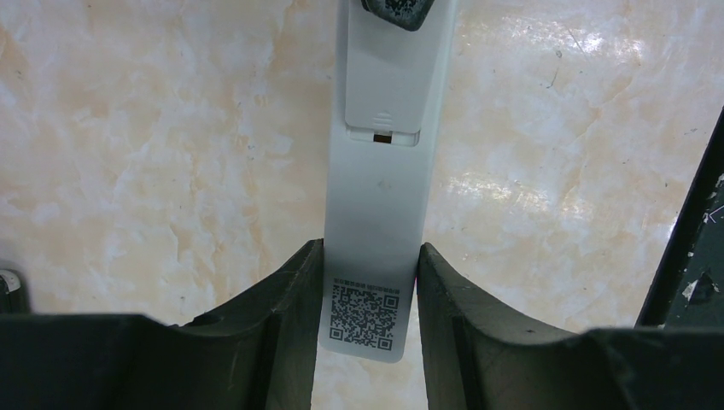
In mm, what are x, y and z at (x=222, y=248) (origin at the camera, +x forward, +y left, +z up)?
(256, 101, -30)

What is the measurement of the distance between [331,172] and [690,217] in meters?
0.221

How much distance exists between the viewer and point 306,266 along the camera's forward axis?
11.5cm

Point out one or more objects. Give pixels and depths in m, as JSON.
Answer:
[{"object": "white remote control", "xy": [376, 196], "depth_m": 0.126}, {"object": "thin white cover plate", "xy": [384, 85], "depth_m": 0.112}]

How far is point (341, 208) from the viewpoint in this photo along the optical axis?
12.9cm

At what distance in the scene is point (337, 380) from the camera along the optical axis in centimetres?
26.2

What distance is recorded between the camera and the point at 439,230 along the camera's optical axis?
235mm

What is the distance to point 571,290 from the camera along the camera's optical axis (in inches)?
9.09

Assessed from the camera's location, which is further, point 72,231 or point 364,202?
point 72,231

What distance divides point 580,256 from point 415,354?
0.405 ft

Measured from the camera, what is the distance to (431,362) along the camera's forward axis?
100 mm

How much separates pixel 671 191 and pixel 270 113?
0.247 metres

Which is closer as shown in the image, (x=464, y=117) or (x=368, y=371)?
(x=464, y=117)

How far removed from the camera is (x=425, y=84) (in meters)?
0.110

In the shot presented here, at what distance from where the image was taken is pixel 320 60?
22.6 cm

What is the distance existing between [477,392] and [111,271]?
0.296m

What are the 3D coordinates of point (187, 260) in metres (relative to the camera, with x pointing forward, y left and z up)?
(0.261, 0.128, -0.040)

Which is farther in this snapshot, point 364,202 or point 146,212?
point 146,212
